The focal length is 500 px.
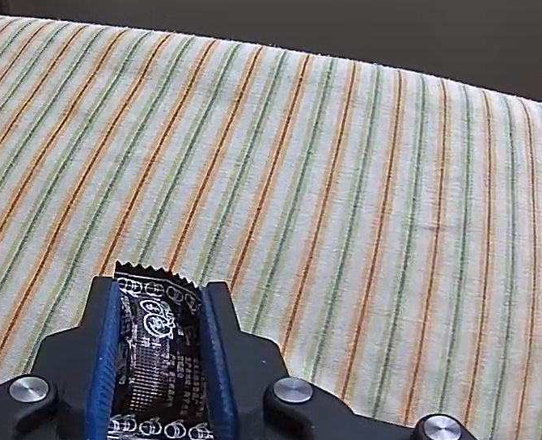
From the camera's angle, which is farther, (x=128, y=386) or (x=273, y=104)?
(x=273, y=104)

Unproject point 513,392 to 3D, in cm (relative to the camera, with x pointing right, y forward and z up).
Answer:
(7.2, 12.6, -5.0)

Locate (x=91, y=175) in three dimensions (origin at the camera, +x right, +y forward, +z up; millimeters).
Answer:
(-57, 150, 14)

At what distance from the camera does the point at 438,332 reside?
134mm

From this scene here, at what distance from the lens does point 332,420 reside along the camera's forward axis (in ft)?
0.254

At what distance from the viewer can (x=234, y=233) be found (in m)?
0.145

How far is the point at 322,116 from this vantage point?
0.170 meters

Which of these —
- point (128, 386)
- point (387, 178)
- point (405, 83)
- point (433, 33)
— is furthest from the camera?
point (433, 33)

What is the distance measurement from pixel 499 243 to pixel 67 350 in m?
0.130

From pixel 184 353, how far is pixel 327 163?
0.264 feet

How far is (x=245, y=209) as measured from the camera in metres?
0.149

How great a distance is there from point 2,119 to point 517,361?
0.622ft

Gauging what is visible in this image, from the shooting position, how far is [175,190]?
0.150 m

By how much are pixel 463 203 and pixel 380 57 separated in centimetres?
54.6

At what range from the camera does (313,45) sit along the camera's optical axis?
0.656 metres

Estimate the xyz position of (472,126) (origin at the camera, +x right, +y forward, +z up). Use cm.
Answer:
(7.6, 17.3, 3.2)

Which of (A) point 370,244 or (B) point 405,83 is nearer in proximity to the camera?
(A) point 370,244

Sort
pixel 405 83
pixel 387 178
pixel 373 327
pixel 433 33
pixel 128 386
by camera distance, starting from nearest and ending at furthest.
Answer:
pixel 128 386, pixel 373 327, pixel 387 178, pixel 405 83, pixel 433 33

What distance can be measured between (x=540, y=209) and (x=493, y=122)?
38 mm

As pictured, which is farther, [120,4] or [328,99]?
[120,4]

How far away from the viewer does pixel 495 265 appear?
0.479 feet

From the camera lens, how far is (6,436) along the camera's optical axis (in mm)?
62
